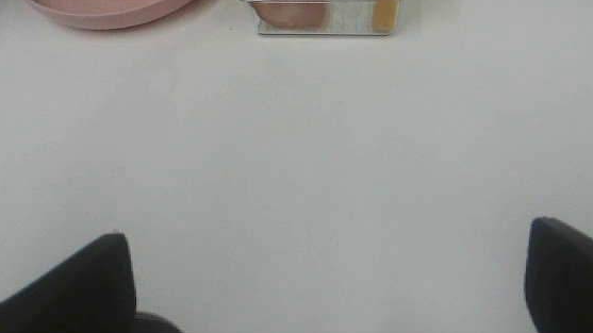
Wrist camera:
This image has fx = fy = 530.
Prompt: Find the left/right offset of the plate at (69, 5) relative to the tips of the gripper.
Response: Just about 216 millimetres to the left.

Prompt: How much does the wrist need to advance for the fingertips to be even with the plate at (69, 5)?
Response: That'd be 388 millimetres.

